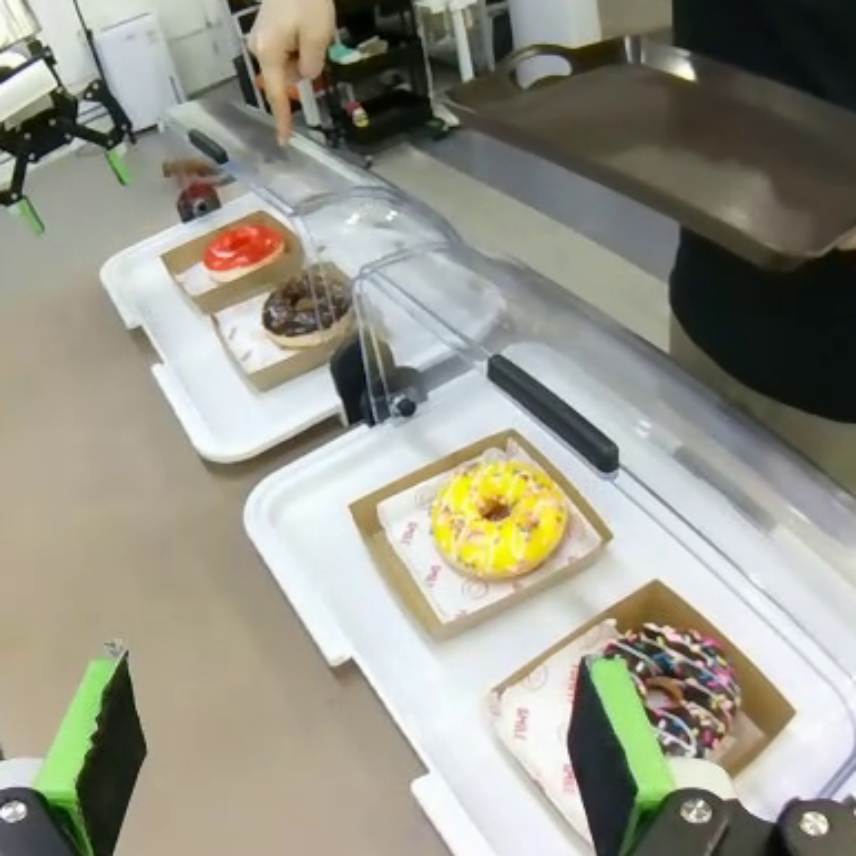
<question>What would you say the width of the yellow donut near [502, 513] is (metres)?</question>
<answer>0.094 m</answer>
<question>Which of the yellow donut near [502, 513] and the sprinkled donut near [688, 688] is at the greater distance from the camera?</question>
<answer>The yellow donut</answer>
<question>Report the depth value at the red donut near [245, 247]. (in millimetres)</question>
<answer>892 mm</answer>
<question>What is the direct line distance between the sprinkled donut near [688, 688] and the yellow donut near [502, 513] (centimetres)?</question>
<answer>18.6 cm</answer>
